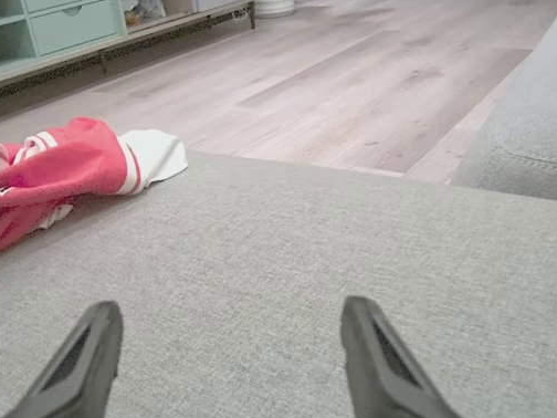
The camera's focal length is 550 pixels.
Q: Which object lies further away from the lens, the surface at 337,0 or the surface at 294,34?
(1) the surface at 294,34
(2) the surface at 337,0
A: (2) the surface at 337,0
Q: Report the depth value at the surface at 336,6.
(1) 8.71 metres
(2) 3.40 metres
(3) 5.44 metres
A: (2) 3.40 metres
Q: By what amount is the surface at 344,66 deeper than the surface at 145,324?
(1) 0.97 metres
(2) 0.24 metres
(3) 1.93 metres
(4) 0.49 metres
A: (3) 1.93 metres
